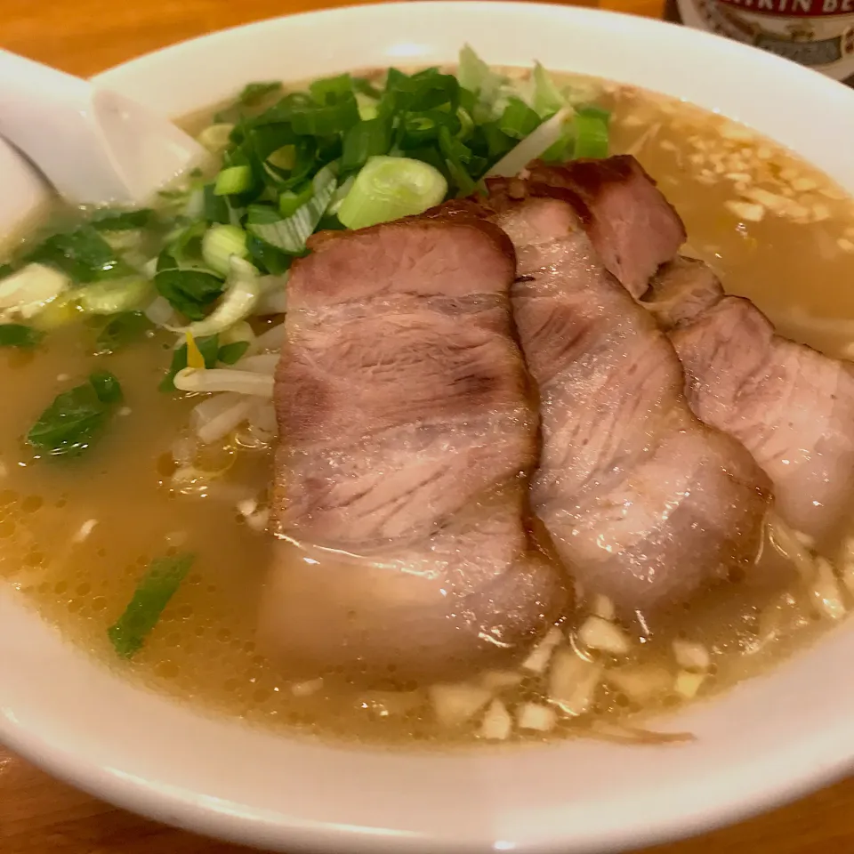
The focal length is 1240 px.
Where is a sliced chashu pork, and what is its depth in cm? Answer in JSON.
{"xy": [403, 459], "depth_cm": 20.9}
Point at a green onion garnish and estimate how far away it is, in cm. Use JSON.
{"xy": [149, 603], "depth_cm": 21.0}
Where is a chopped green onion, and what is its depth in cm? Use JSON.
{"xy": [391, 191], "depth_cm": 25.3}
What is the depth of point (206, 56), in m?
0.32
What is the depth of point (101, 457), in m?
0.23
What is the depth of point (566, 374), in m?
0.22
